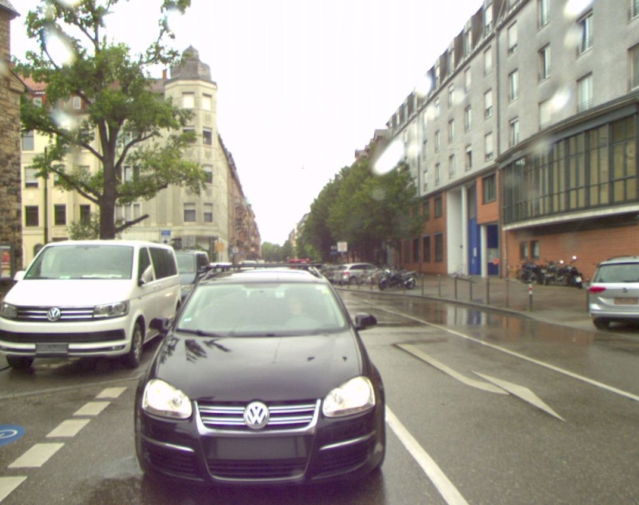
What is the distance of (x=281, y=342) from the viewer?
5134 millimetres

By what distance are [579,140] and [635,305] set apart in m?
14.8

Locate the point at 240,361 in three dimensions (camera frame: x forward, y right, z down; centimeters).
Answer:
(417, -64, 86)

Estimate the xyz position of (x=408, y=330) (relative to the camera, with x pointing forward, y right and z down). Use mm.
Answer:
(13812, 2137, 1975)

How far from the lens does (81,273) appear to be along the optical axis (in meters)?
10.0

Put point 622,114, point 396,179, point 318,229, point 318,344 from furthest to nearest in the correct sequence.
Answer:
point 318,229 > point 396,179 > point 622,114 > point 318,344

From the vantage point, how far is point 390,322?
15541 millimetres

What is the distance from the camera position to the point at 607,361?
477 inches

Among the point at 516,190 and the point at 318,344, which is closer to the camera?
the point at 318,344

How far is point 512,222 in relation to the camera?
31.6 metres

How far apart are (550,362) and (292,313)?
5987mm

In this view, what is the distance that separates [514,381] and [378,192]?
3806cm

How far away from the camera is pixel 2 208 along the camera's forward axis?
15044 millimetres

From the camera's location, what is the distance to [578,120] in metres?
24.1

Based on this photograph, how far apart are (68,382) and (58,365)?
31 cm

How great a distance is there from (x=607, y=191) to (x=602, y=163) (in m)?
1.22

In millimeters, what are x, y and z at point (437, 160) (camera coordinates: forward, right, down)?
(47803, 9792, -7754)

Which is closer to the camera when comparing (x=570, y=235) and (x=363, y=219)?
(x=570, y=235)

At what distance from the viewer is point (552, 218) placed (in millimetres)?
26626

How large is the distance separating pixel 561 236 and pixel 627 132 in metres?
6.95

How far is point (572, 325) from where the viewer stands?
14.5m

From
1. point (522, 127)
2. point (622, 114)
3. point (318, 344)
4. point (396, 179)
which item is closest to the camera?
point (318, 344)

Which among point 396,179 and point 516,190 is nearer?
point 516,190
